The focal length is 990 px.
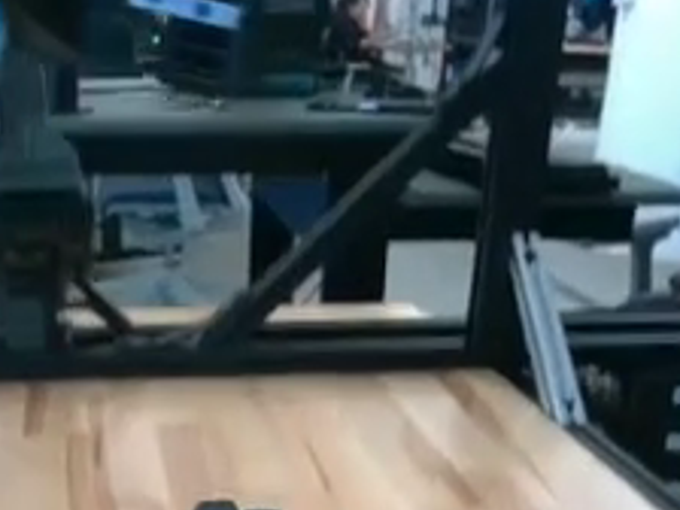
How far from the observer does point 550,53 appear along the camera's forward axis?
844mm

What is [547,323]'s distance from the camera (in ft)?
2.973

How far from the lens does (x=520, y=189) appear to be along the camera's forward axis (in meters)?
0.883

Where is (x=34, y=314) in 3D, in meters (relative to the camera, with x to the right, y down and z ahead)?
(-0.262, 0.049, 0.818)

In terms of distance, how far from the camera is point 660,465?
3.449 feet

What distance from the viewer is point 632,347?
1.009 meters

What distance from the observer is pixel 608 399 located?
1014mm

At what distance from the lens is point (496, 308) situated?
3.062ft

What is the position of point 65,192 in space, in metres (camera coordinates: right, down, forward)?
(-0.207, -0.048, 0.729)

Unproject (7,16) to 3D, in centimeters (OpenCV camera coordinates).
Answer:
(-13.1, -9.4, 38.2)

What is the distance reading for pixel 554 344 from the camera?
35.56 inches

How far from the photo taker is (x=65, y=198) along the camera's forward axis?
732 millimetres
